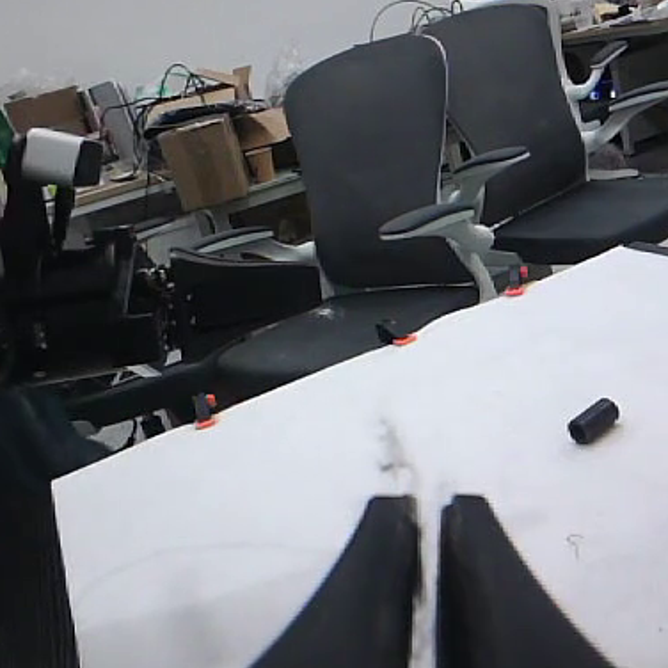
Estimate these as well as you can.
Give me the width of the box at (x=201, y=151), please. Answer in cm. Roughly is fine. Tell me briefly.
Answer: The real-world width of the box at (x=201, y=151) is close to 19cm.
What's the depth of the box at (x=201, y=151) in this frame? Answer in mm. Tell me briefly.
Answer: The box at (x=201, y=151) is at a depth of 2266mm.
